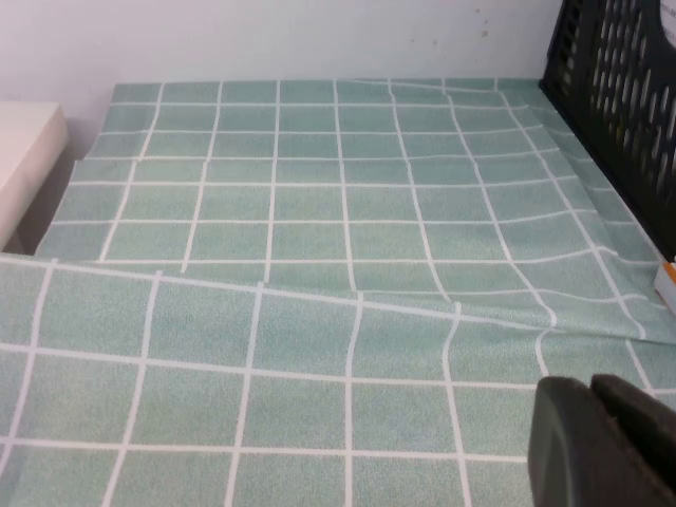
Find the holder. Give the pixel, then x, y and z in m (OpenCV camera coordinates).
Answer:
[623,86], at (0.200, -0.124, 0.459)

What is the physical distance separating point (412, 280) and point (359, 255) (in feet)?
0.123

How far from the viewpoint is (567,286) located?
372 millimetres

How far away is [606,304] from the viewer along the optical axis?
14.07 inches

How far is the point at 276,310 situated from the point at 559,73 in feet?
1.256

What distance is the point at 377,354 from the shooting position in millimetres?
323

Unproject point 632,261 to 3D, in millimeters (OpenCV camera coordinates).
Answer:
(181, 1, 402)

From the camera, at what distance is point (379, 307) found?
0.319 meters

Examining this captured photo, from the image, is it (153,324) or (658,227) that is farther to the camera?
(658,227)

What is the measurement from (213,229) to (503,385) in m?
0.201

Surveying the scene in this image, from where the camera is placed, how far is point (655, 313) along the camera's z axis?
356mm

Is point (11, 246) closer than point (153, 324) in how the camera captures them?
No

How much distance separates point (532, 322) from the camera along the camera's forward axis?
12.87 inches

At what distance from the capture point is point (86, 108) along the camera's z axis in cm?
56.8

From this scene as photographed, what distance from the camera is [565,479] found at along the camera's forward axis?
0.319 feet

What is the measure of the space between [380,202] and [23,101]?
0.328 meters

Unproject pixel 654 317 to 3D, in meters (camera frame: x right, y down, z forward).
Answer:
(0.170, 0.031, 0.352)

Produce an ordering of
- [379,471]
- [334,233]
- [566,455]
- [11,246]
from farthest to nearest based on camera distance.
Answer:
[11,246], [334,233], [379,471], [566,455]
